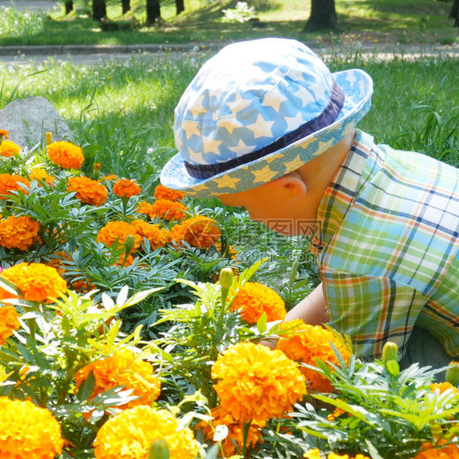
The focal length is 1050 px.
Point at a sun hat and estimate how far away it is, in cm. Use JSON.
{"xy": [260, 115], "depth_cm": 112.0}
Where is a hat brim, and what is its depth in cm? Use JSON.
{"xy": [284, 155], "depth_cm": 112.3}
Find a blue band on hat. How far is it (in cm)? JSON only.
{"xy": [277, 143], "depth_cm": 113.5}
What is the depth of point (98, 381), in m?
1.032
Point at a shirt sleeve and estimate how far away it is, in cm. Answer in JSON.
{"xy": [372, 310], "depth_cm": 115.8}
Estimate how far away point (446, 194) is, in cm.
118.8
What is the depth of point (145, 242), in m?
1.515
